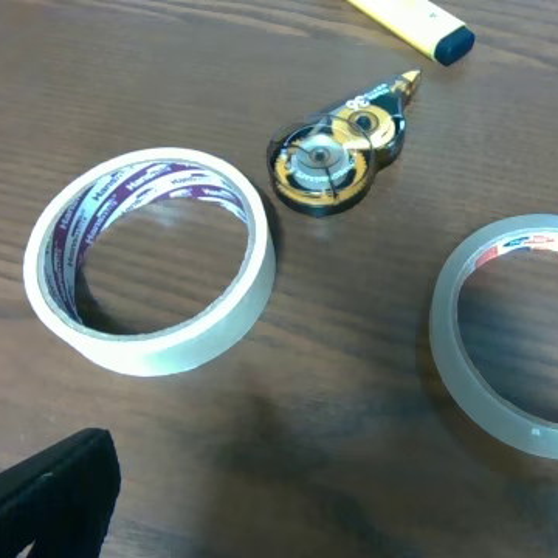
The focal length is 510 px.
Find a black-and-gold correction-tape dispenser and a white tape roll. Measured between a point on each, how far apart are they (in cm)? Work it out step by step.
Black-and-gold correction-tape dispenser: at (329, 152), depth: about 22.0 cm
White tape roll: at (163, 172), depth: about 21.3 cm
Difference across the image: about 7.1 cm
Depth difference = 22.0 - 21.3 = 0.7 cm
Total distance = sqrt(difference across the image^2 + depth difference^2) = sqrt(7.1^2 + 0.7^2) = 7.1 cm
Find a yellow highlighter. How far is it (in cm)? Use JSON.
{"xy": [436, 30], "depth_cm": 26.1}
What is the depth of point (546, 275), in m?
0.204
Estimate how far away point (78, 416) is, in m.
0.179
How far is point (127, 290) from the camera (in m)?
0.204
